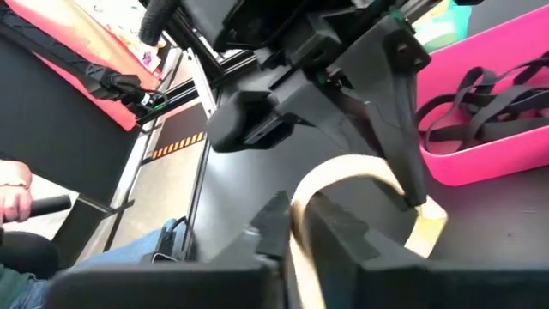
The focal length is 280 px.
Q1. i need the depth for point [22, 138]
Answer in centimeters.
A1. 135.6 centimeters

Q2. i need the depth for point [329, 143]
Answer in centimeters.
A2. 38.0 centimeters

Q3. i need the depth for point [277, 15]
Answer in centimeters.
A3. 12.7 centimeters

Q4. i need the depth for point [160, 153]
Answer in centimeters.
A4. 208.0 centimeters

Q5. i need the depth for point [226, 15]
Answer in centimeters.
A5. 11.1 centimeters

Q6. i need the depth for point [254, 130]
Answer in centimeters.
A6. 18.3 centimeters

